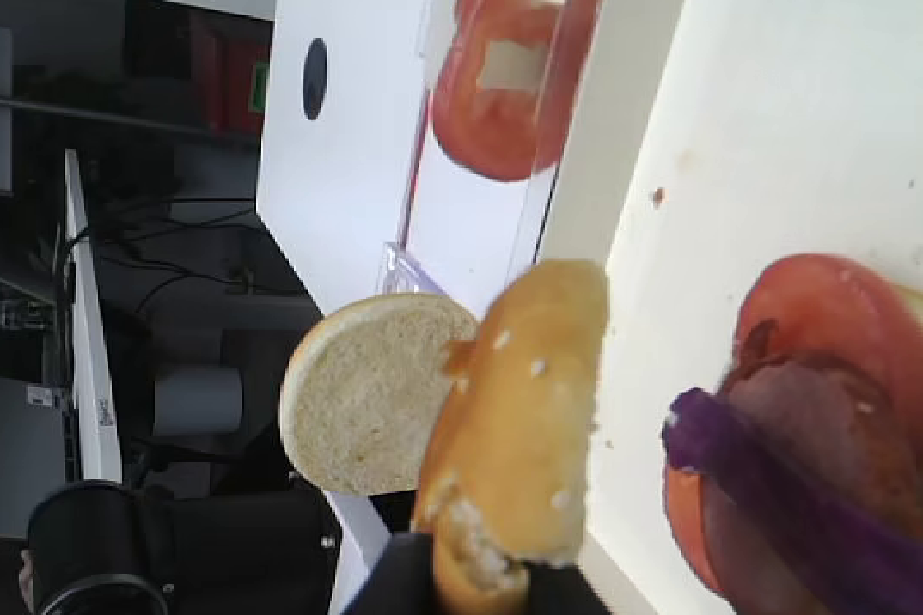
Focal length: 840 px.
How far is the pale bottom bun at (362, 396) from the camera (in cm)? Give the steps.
Physical size ~ 8.7 cm
Edge pixels: (328, 488), (401, 294)
Size in the image = sqrt((401 - 328)**2 + (488 - 294)**2) = 207 px
Distance from the camera = focal length * physical size / size in the image = 840 * 8.7 / 207 = 35.3 cm
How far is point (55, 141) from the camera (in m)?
2.299
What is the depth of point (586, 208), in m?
0.288
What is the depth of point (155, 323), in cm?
176.9
